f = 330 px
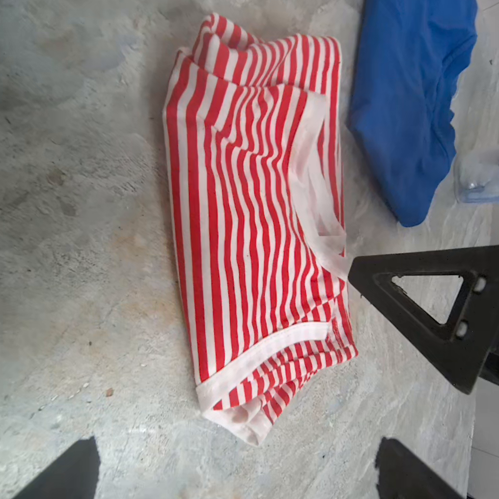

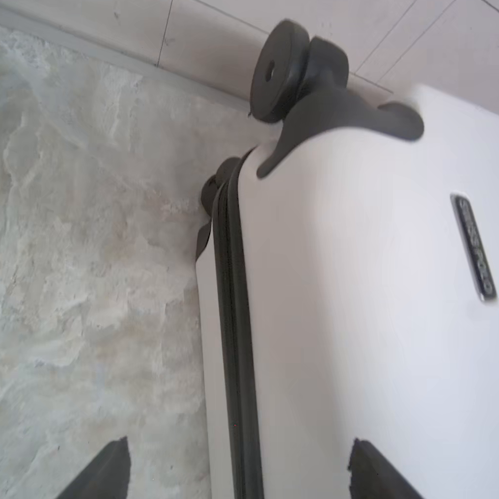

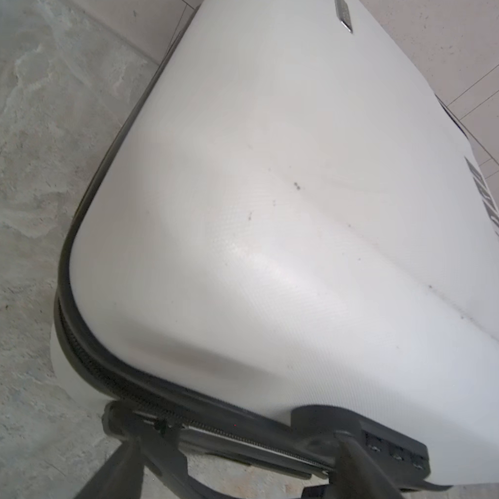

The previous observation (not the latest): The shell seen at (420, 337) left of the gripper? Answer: No.
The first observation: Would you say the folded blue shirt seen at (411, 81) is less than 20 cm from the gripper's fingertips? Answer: No.
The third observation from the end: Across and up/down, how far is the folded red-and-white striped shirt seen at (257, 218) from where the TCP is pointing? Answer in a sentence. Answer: Slide 1.3 cm right and 2.2 cm up.
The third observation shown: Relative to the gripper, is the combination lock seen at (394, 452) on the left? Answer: No.
